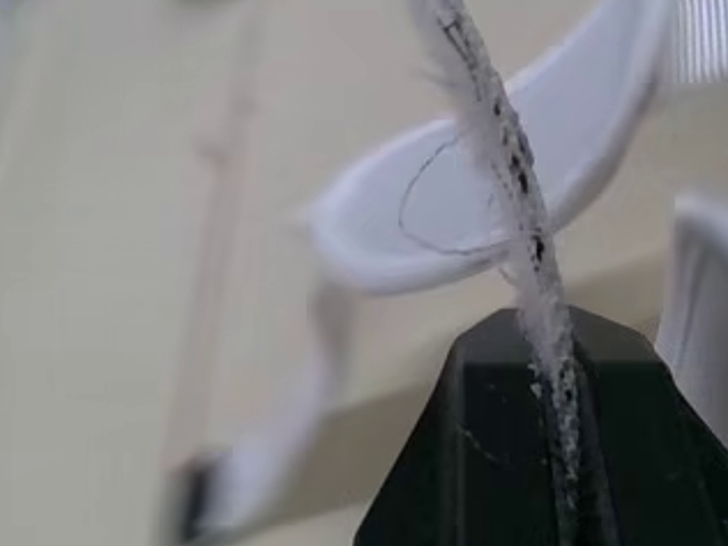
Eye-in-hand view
**Question:** From where this photo was taken, how far away is the point at 392,544, in mm? A rough figure will do.
**Answer:** The camera's distance to the point at 392,544 comes out to 64 mm.

**Question:** The point at 252,160 or the point at 579,427: which one is farther away from the camera?
**Answer:** Between the point at 252,160 and the point at 579,427, the object deeper in the scene is the point at 252,160.

**Question:** Judging by depth only, is the point at 627,388 nearer to the viewer than the point at 243,88? Write 1 for yes and 0 for no.
**Answer:** 1

**Question:** Estimate depth: the point at 254,148. (in mm) A rough figure will do.
**Answer:** Judging by eye, the point at 254,148 is 311 mm from the camera.

